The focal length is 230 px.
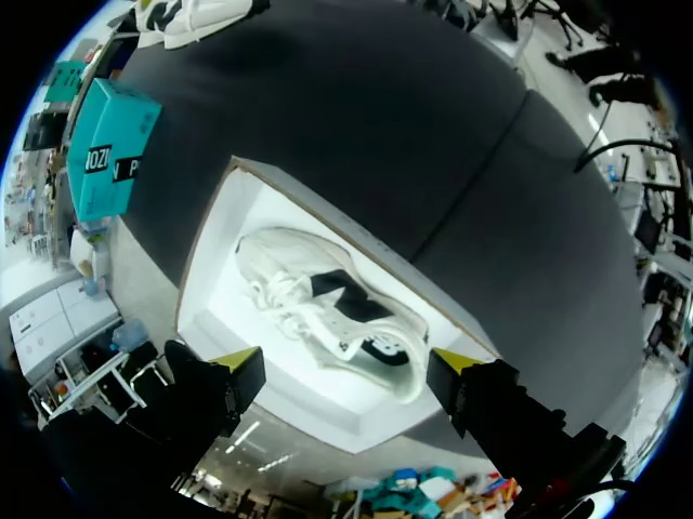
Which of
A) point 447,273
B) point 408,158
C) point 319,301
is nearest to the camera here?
point 319,301

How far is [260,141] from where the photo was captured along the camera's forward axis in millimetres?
283

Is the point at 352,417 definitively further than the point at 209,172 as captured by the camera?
Yes

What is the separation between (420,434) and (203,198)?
64.2cm

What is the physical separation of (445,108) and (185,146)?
0.435 metres

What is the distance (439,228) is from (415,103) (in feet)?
0.578

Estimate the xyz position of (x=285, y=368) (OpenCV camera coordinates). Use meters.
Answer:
(-0.112, 0.186, 0.373)

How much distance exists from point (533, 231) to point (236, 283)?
47.3 cm

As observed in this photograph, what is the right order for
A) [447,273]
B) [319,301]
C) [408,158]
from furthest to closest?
[447,273]
[408,158]
[319,301]

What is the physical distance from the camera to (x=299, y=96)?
0.258 meters

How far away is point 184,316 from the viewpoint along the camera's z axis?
0.952 feet

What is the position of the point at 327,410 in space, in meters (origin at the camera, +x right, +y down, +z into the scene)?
(-0.036, 0.264, 0.355)

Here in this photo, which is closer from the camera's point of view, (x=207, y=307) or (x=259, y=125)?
(x=259, y=125)

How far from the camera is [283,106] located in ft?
0.870

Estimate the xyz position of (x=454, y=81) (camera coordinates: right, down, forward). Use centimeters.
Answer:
(15.1, -26.1, 21.9)

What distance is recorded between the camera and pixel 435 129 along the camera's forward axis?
0.246 metres

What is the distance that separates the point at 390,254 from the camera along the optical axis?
26.4 centimetres

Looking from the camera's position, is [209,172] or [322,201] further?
[209,172]

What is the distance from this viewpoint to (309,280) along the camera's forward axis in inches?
9.92

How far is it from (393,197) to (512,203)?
176 millimetres

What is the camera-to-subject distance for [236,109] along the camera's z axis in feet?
0.896

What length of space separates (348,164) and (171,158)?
35.3cm

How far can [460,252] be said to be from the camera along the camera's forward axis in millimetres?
284
